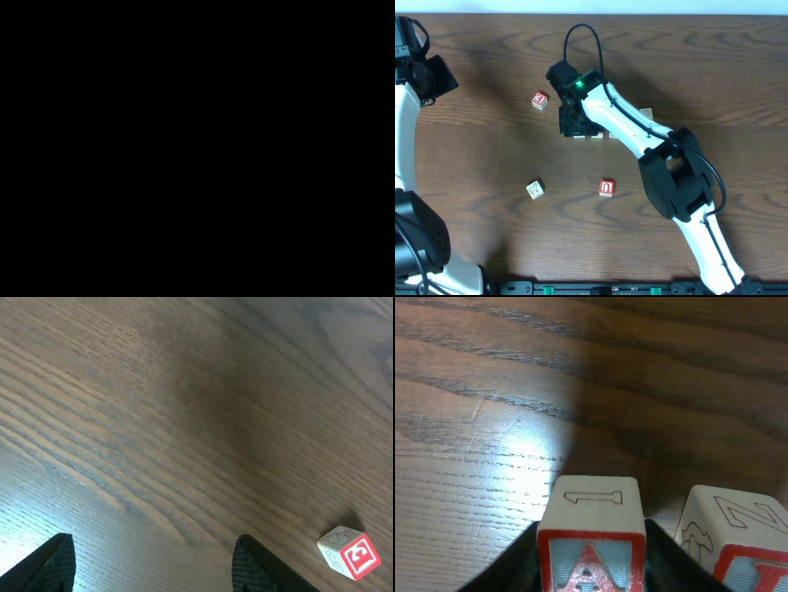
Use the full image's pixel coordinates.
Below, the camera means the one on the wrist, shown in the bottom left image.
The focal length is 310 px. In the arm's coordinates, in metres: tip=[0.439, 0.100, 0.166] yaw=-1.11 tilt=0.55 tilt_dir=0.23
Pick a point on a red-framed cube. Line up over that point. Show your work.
Red-framed cube: at (348, 553)
Where the gripper would land: (122, 495)
Error right in the image ~ 0.189 m
Error up in the image ~ -0.046 m
Image right, in the arm's axes = (cos(yaw), sin(yaw)) = (cos(-1.11), sin(-1.11)) = (0.445, -0.896)
Image up, in the arm's axes = (-sin(yaw), cos(yaw)) = (0.896, 0.445)
Move = error right * image right + error up * image up = 0.189 * (0.445, -0.896) + (-0.046) * (0.896, 0.445) = (0.043, -0.190) m
New position = tip + move = (0.439, 0.100) + (0.043, -0.190) = (0.482, -0.090) m
Length of the move = sqrt(0.043**2 + (-0.190)**2) = 0.195 m
Lined up already (within 0.02 m)? 0.195 >= 0.02, so no
